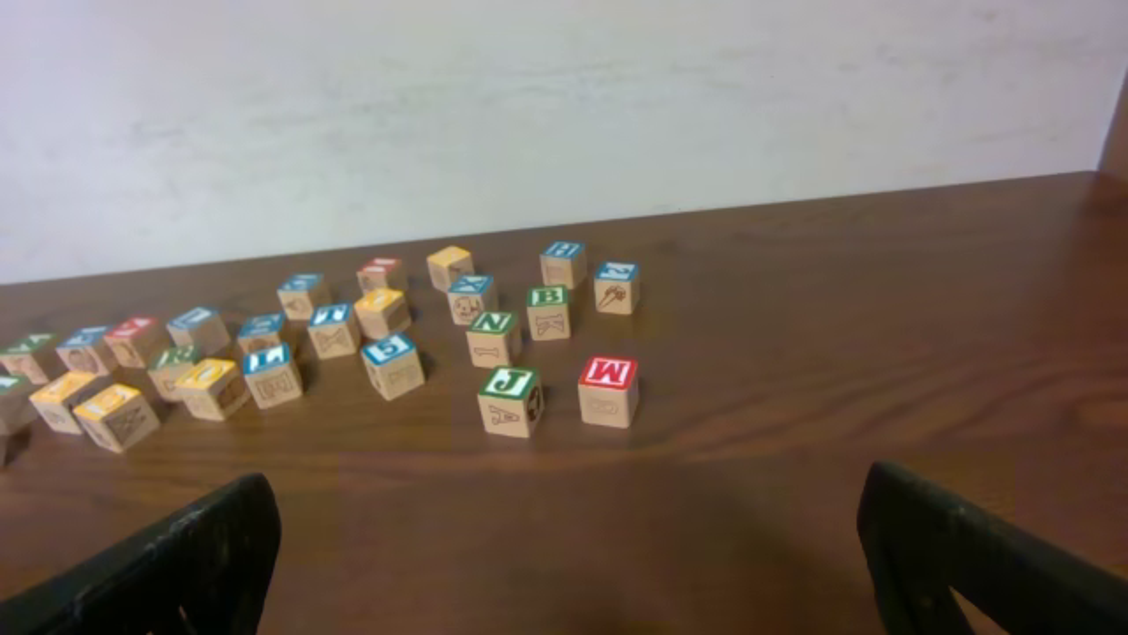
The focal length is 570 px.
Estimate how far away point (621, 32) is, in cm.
51.7
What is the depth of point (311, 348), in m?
0.460
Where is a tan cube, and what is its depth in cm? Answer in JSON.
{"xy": [115, 415], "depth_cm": 36.6}
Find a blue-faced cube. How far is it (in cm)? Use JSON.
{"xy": [617, 276], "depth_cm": 44.0}
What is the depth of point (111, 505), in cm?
33.7
